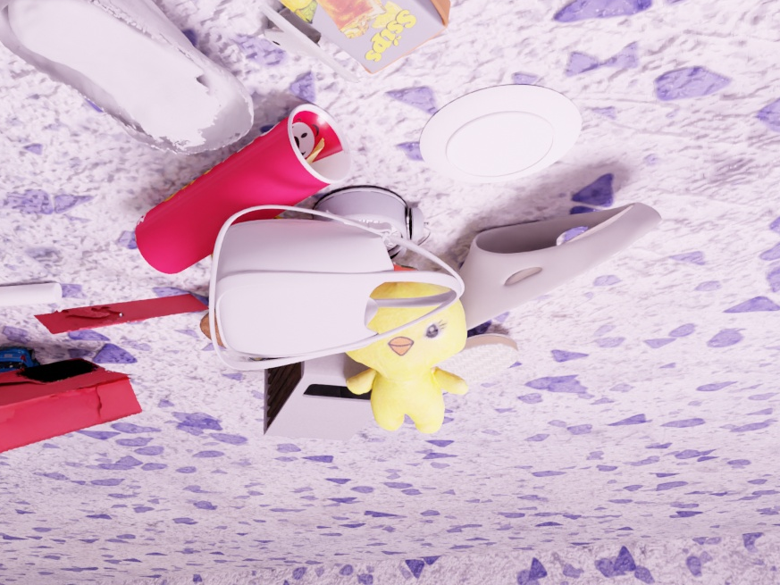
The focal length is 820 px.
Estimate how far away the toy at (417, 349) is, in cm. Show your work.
Edge pixels: (421, 283), (422, 432)
Actual span ≈ 15.7 cm
Apparent span = √((422 − 421)² + (432 − 283)²) = 149 px
Distance from the camera = focal length × actual span / apparent span = 820 × 15.7 / 149 = 86.4 cm
